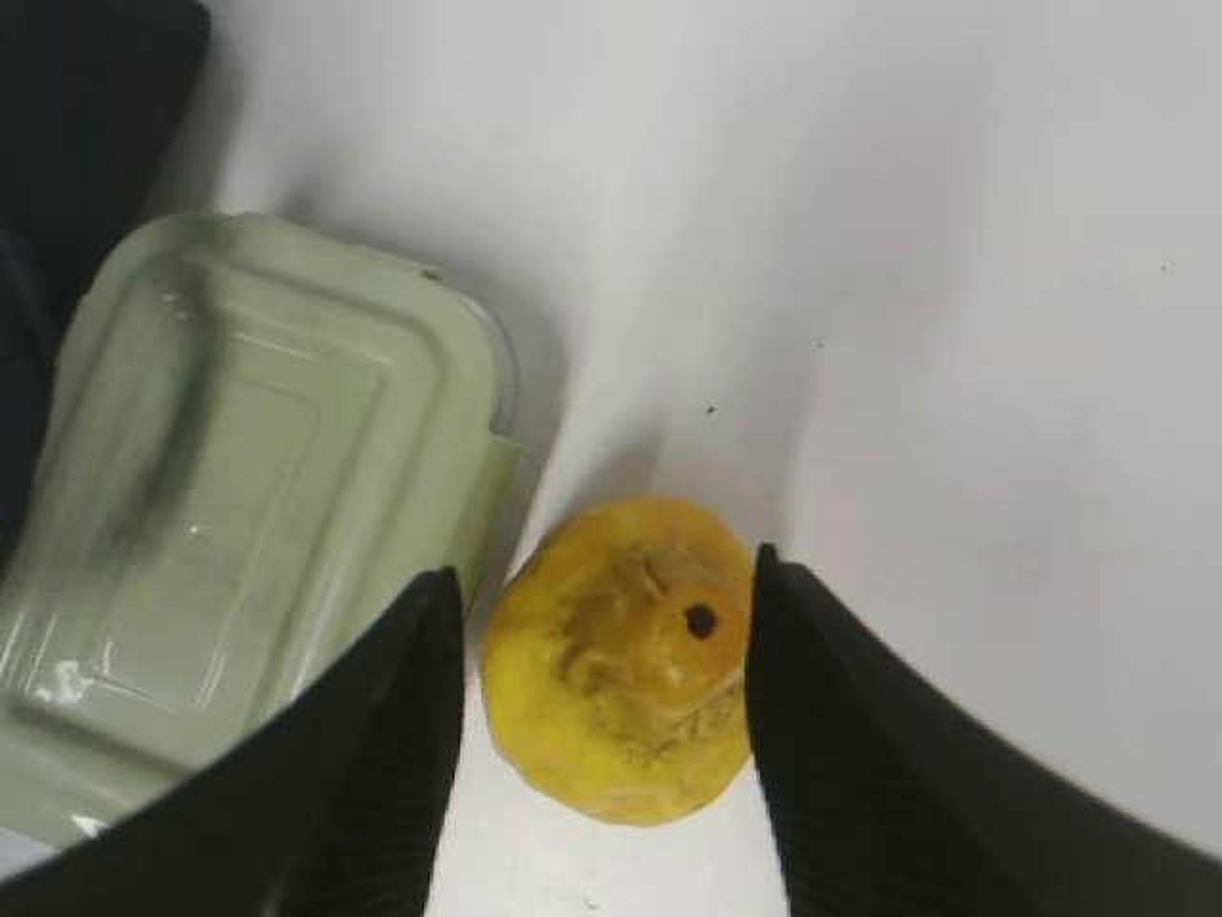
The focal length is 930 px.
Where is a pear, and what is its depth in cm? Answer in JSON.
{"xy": [619, 660], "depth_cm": 17.8}
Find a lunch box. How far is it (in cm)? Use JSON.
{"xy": [249, 518], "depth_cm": 20.7}
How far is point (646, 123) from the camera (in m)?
0.274
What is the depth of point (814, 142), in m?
0.269
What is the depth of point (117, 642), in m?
0.206
